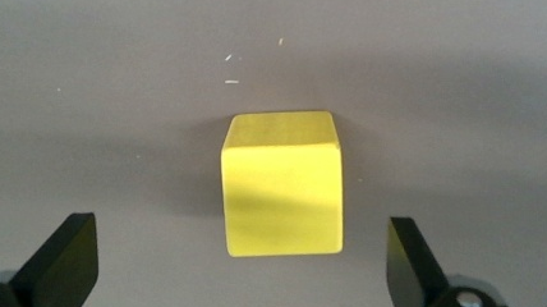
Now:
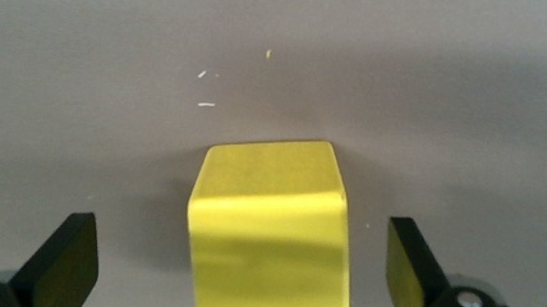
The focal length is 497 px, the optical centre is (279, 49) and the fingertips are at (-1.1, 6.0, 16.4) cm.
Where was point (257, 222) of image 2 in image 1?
[273, 165]
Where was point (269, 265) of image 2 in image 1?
[281, 202]
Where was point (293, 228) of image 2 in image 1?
[300, 170]
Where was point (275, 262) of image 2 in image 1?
[285, 200]
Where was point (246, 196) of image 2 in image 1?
[264, 146]
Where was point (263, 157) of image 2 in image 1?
[277, 122]
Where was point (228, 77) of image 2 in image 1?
[249, 60]
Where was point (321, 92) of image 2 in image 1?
[323, 72]
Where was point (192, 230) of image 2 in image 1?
[224, 171]
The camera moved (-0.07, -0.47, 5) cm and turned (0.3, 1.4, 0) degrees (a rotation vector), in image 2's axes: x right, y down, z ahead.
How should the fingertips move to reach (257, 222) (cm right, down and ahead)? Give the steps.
In image 1: (273, 165)
Lens distortion: small
Corrected for the turn = (273, 165) rotated by (-0.3, -1.4, 0) degrees = (261, 168)
Parallax in y = 168 - 222 = -54 px
Pixels from centre = 168 - 49 = 119 px
Depth = (focal length · move down - pixels from centre · move ahead) / parallax = (497 · (-0.47) - 119 · 5) / (-54) = (-233.59 - 595) / (-54) = -828.59 / (-54) = 15.3 cm
Right of the camera = (x - centre x) · depth / focal length = (257 - 279) · 15.3 / 497 = -0.7 cm
Down from the camera = (y - centre y) · depth / focal length = (222 - 49) · 15.3 / 497 = 5.3 cm
Offset = (right, down, depth) - fingertips = (-0.7, 5.3, 15.3) - (-1.1, 6.0, 16.4) = (0.4, -0.7, -1.1) cm
Would the fingertips close on that exact spot? yes
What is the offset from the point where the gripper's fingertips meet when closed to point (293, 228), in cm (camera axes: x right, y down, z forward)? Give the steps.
In image 1: (300, 170)
Lens distortion: small
Corrected for the turn = (300, 170) rotated by (-0.3, -1.4, 0) degrees = (288, 173)
Parallax in y = 173 - 228 = -55 px
Pixels from centre = 173 - 49 = 124 px
Depth = (focal length · move down - pixels from centre · move ahead) / parallax = (497 · (-0.47) - 124 · 5) / (-55) = (-233.59 - 620) / (-55) = -853.59 / (-55) = 15.5 cm
Right of the camera = (x - centre x) · depth / focal length = (293 - 279) · 15.5 / 497 = 0.4 cm
Down from the camera = (y - centre y) · depth / focal length = (228 - 49) · 15.5 / 497 = 5.6 cm
Offset = (right, down, depth) - fingertips = (0.4, 5.6, 15.5) - (-1.1, 6.0, 16.4) = (1.5, -0.4, -0.9) cm
Would the fingertips close on that exact spot? yes
